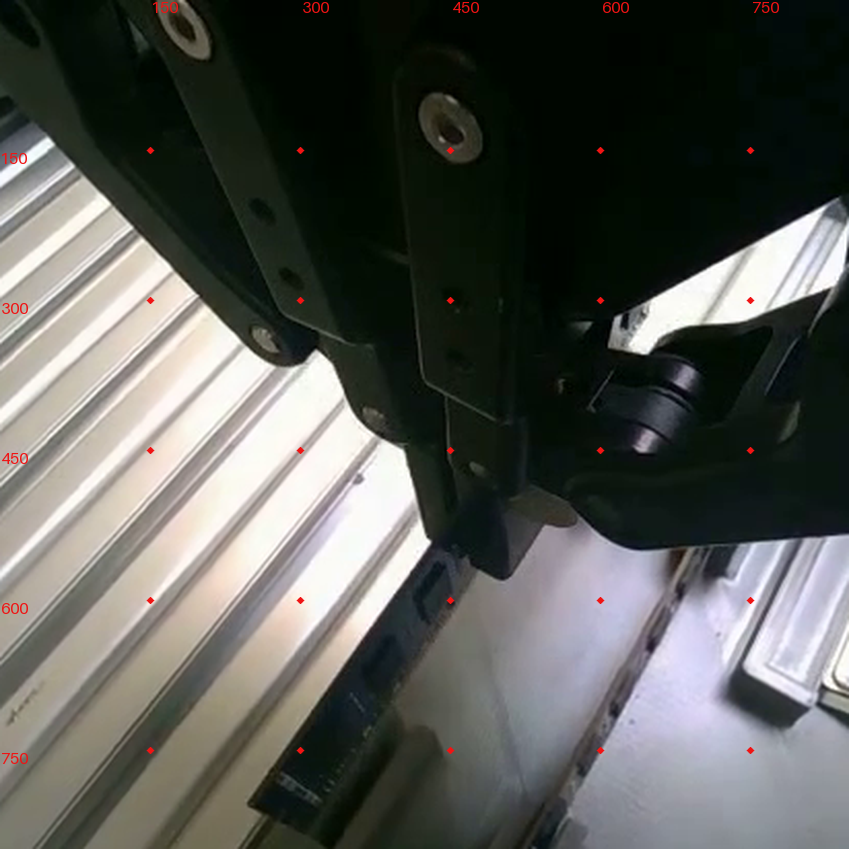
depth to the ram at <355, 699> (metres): 0.137
